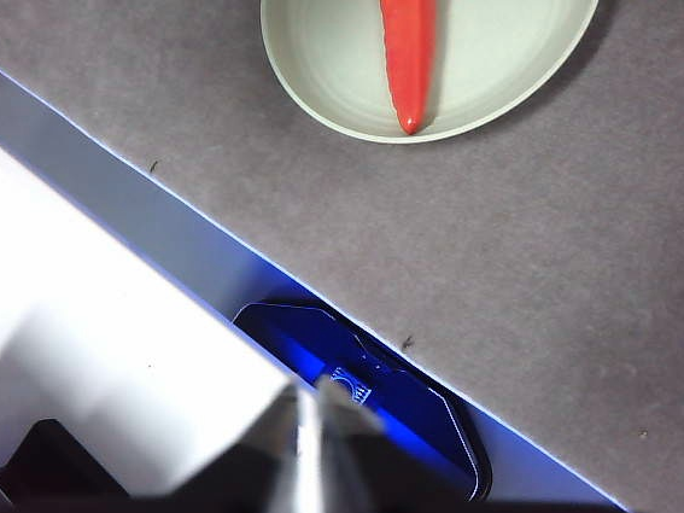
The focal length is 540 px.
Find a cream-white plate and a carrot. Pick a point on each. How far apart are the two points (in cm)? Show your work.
Cream-white plate: at (500, 47), depth ≈ 32.3 cm
Carrot: at (409, 18), depth ≈ 31.5 cm
Difference in the image plane ≈ 5.6 cm
Depth difference = 32.3 - 31.5 = 0.8 cm
Total distance = √(difference in the image plane² + depth difference²) = √(5.6² + 0.8²) = 5.7 cm
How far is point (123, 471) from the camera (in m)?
0.37
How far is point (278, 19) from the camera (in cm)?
37.0
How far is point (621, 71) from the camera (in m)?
0.30
